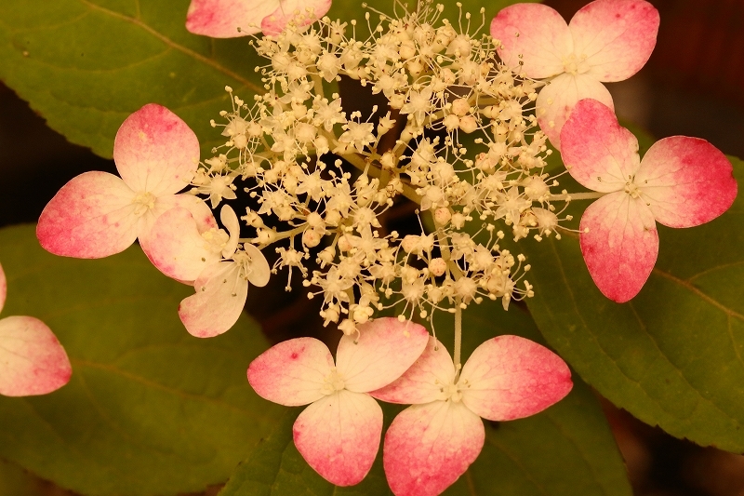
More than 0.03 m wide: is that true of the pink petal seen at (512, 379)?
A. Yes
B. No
B. No
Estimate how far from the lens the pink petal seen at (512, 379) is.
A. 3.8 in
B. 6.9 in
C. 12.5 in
B. 6.9 in
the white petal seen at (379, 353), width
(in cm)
1.0 cm.
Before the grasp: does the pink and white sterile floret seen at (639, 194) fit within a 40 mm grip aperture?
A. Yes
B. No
A. Yes
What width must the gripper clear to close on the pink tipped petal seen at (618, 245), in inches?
0.5 in.
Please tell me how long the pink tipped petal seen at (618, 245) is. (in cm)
1.7 cm.
